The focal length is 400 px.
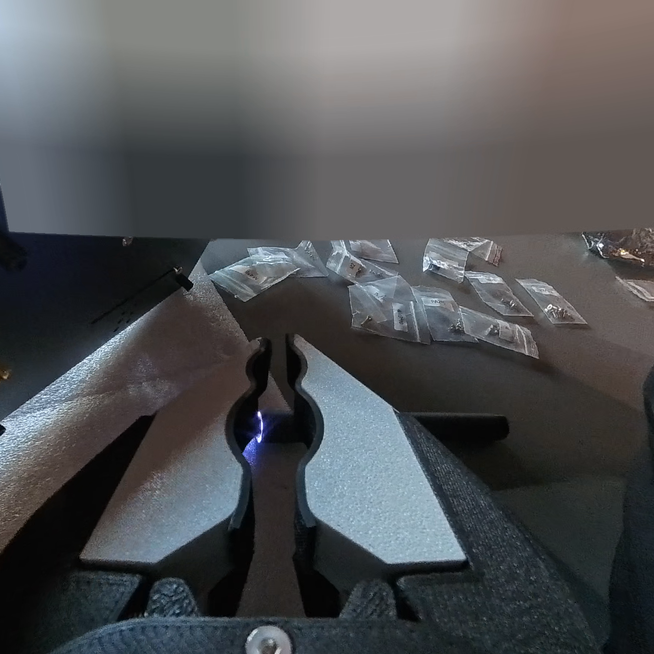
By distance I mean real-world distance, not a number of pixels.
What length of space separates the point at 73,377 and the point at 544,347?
0.35 m

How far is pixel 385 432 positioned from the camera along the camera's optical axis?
9.0 cm

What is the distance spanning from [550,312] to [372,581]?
0.39 metres

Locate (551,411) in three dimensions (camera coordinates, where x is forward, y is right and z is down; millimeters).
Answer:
(293, 154, 62)

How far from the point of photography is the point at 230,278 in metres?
0.29

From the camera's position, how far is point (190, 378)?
0.21 m

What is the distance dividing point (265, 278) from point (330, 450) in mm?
236

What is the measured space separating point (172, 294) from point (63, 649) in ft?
0.78

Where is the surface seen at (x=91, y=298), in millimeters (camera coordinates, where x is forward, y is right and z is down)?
(153, -96, -11)

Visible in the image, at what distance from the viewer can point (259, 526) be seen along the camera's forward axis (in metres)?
0.17

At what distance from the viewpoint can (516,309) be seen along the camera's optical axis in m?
0.38

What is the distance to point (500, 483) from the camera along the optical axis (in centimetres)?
23.1

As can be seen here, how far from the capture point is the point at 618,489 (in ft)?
0.84

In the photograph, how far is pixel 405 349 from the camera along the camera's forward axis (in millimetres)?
297

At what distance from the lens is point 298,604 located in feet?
0.49

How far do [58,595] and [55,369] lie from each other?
15.0 cm

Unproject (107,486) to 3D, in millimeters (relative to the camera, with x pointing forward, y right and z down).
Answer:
(69, -43, 31)
